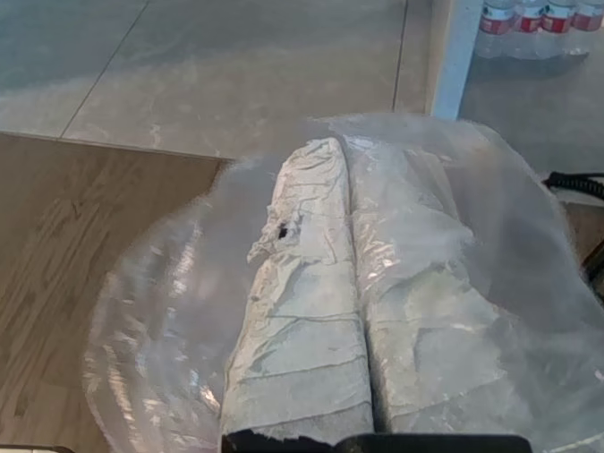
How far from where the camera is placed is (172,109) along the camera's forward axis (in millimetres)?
1104

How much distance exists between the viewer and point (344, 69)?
1.17 metres

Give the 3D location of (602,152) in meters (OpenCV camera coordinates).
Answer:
(0.538, -0.133, 1.025)

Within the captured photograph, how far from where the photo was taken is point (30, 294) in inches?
34.04

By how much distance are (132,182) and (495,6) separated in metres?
0.77

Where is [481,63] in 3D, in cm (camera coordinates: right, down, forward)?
(37.3, -34.1, 118.2)

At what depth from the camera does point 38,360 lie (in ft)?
2.63

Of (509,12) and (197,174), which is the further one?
(509,12)

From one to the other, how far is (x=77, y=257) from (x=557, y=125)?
881 mm

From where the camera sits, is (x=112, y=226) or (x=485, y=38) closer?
(x=112, y=226)

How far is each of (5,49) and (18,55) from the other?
0.04 metres

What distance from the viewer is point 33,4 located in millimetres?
1335

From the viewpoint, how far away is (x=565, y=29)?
1.14m

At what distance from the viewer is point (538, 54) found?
118.1 cm

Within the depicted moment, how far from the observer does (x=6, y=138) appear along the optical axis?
106.5cm

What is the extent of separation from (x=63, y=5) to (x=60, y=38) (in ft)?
0.45

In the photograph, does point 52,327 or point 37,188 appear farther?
point 37,188
